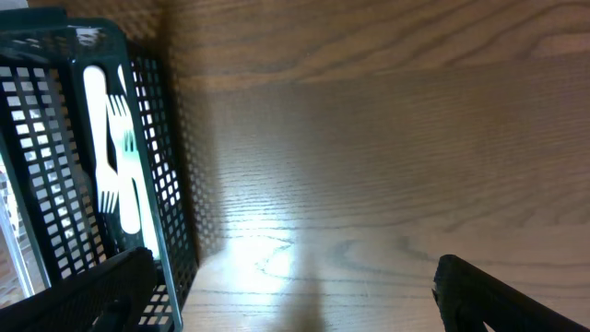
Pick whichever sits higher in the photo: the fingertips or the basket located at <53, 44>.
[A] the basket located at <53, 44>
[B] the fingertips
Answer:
[A] the basket located at <53, 44>
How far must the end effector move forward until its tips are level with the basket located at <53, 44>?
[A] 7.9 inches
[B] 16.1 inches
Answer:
[A] 7.9 inches
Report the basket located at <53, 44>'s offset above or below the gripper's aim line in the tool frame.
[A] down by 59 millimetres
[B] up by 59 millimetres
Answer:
[B] up by 59 millimetres
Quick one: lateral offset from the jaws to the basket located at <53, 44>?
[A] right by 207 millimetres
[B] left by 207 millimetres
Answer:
[B] left by 207 millimetres
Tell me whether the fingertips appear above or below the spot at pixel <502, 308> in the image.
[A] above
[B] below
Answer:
[A] above
